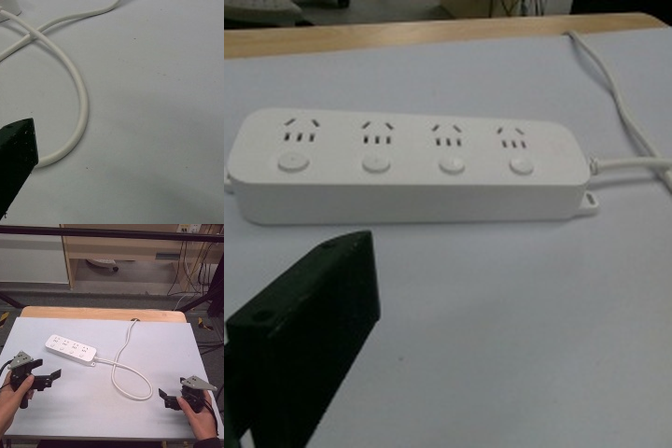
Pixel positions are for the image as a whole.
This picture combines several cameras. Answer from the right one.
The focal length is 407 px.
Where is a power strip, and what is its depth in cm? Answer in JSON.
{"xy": [413, 178], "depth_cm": 22.2}
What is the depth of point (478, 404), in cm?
17.9
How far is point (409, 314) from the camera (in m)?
0.202
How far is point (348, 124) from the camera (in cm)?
24.2
